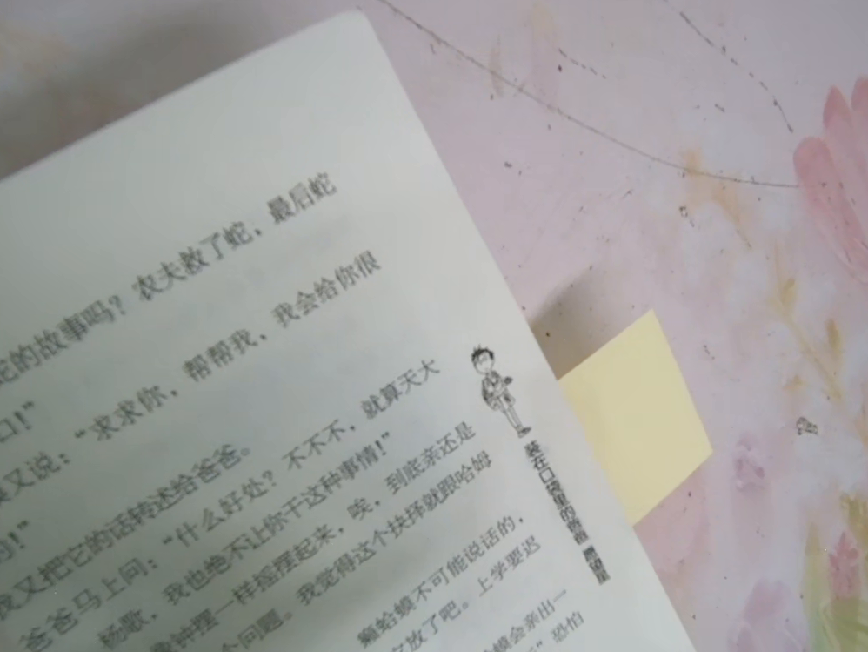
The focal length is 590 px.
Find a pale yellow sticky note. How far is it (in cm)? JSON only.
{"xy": [627, 390], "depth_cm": 17.2}
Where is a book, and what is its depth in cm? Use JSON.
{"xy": [151, 480], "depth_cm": 11.2}
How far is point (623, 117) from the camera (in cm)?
20.6
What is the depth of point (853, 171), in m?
0.30
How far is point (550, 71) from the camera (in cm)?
18.8
